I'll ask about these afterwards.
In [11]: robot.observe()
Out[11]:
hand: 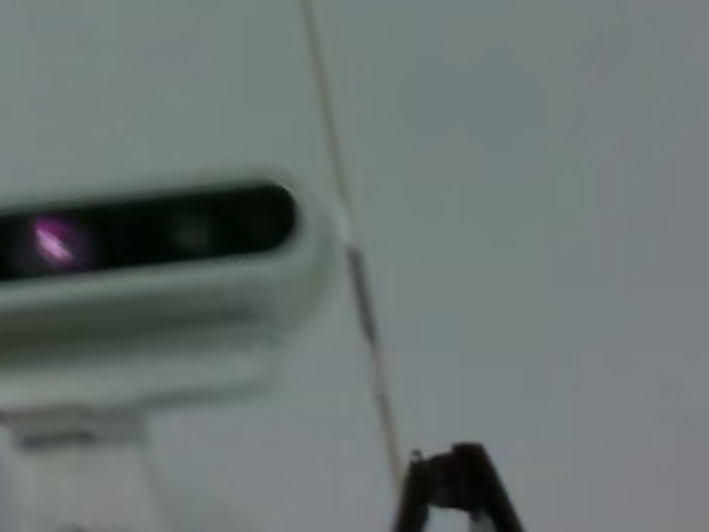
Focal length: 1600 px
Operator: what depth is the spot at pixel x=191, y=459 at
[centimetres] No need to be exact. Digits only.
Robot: 74
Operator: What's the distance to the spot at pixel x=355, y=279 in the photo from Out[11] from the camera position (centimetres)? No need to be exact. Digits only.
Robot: 72
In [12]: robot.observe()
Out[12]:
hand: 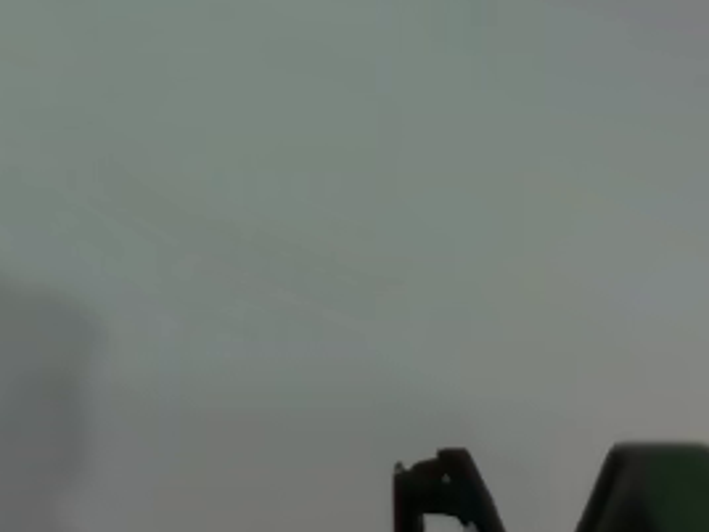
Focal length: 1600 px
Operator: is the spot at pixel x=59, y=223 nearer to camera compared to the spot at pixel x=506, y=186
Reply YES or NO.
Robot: YES
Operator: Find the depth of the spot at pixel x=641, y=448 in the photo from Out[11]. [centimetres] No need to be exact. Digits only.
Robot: 76
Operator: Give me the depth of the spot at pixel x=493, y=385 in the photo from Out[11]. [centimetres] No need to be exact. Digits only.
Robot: 75
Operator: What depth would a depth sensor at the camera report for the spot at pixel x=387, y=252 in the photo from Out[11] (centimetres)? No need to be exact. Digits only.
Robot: 72
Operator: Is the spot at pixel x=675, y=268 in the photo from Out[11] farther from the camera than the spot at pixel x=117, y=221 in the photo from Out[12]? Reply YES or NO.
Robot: YES
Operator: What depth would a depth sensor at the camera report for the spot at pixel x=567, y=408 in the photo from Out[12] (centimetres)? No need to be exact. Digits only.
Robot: 38
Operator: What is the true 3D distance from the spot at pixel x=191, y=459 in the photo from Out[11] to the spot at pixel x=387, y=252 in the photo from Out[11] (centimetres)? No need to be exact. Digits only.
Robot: 13
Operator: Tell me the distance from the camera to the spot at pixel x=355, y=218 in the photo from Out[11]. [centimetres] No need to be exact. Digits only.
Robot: 72
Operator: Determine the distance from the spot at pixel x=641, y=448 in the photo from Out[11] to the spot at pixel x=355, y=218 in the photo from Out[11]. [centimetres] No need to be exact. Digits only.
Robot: 17
